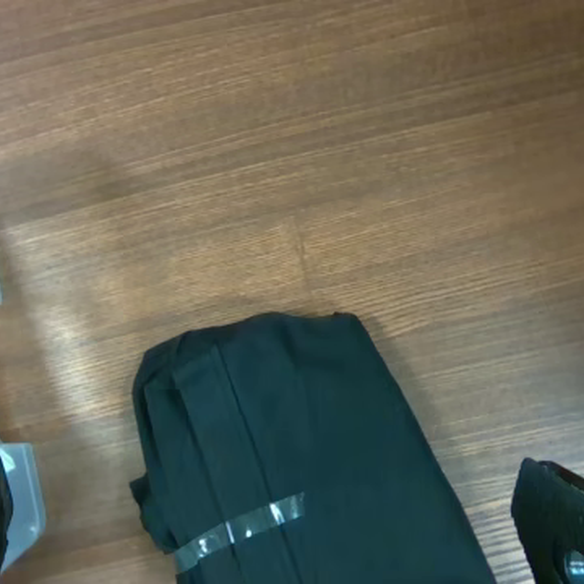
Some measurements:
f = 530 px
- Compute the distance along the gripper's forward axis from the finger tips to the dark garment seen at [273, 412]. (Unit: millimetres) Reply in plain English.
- 185 mm along the approach axis.
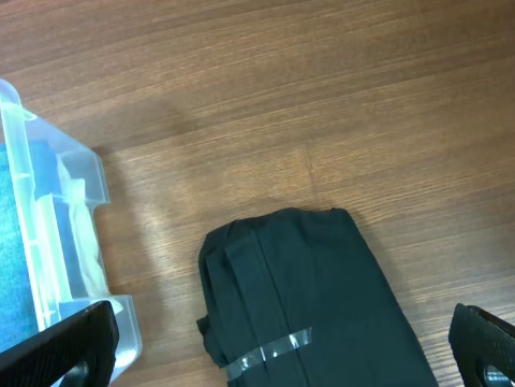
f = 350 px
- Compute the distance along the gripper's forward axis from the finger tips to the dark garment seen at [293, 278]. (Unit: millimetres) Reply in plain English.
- 183 mm along the approach axis.
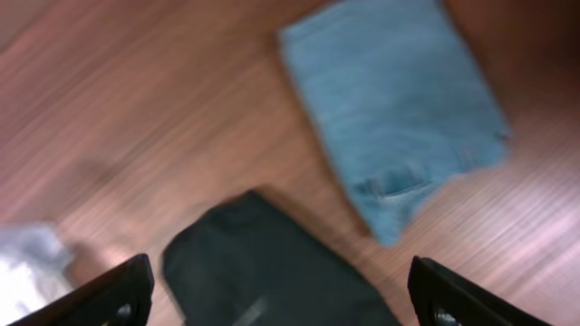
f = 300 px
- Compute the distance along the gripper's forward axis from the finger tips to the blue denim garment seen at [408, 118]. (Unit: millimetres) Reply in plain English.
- 238 mm along the approach axis.
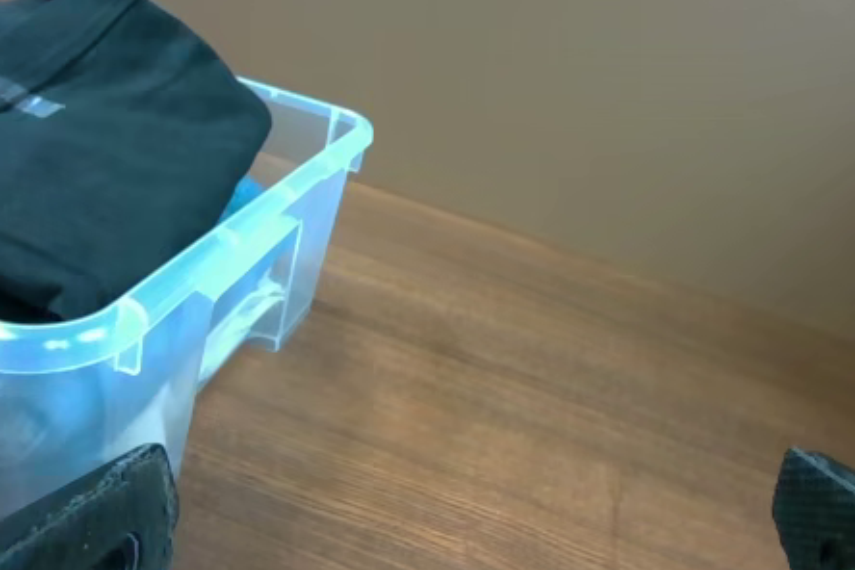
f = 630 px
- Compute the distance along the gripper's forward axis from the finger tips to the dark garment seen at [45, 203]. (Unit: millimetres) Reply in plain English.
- 143 mm along the approach axis.
